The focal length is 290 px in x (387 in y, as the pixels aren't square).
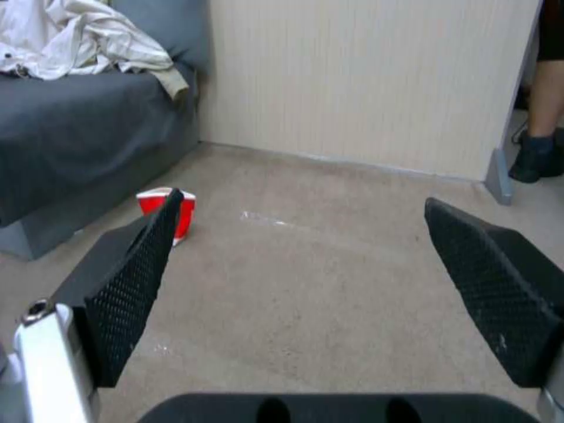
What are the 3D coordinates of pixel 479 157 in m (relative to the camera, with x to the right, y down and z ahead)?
(0.707, -0.146, 1.032)

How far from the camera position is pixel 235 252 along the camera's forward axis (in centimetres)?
73.8

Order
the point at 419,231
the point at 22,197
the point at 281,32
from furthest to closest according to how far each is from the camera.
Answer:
the point at 281,32, the point at 419,231, the point at 22,197

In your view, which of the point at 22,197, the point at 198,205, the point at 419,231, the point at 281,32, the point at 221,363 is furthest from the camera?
the point at 281,32

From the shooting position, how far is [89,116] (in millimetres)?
728

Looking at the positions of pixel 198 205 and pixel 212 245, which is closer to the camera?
pixel 212 245

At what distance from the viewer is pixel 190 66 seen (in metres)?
1.10

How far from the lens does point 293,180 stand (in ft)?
3.44

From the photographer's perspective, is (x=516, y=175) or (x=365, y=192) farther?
(x=516, y=175)

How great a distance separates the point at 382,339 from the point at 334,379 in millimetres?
124

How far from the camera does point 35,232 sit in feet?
2.23

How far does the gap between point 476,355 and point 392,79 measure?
748 millimetres

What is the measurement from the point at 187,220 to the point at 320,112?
24.72 inches

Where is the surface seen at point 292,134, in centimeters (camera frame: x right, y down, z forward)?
(3.8, -23.9, 119.6)

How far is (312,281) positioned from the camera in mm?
660

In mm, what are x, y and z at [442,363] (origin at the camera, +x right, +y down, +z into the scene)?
(281, 202, 506)

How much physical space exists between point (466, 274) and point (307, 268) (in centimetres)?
59.3

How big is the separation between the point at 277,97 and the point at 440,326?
2.803 ft

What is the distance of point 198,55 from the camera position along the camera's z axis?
3.586ft

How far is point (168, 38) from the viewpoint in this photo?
1.03m

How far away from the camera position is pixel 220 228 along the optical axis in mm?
815

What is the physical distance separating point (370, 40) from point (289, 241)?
62.5cm

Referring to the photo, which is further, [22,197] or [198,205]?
[198,205]
